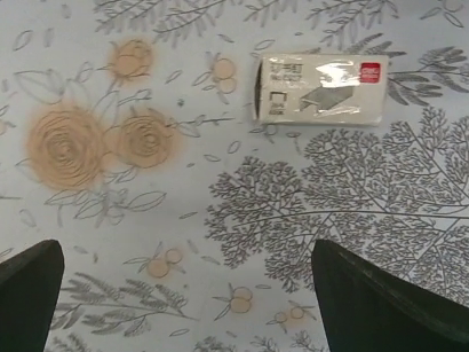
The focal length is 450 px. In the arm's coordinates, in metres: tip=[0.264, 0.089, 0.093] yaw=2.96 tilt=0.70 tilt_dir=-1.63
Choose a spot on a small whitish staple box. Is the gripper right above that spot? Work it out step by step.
Small whitish staple box: pixel (320, 87)
Spot straight below the gripper: (205, 202)
Gap right in the picture: about 0.051 m
Gap up in the picture: about 0.056 m
Picture right, in the arm's axes = (cos(yaw), sin(yaw)) = (cos(2.96), sin(2.96)) = (-0.984, 0.181)
Picture up, in the arm's axes = (-sin(yaw), cos(yaw)) = (-0.181, -0.984)
Move = gap right * picture right + gap up * picture up = 0.051 * (-0.984, 0.181) + 0.056 * (-0.181, -0.984) = (-0.060, -0.046) m
Target = tip + move = (0.264, 0.089) + (-0.060, -0.046) = (0.204, 0.043) m
Distance to move = sqrt((-0.060)^2 + (-0.046)^2) = 0.076 m
Lined up (within 0.02 m)? 0.076 >= 0.02, so no
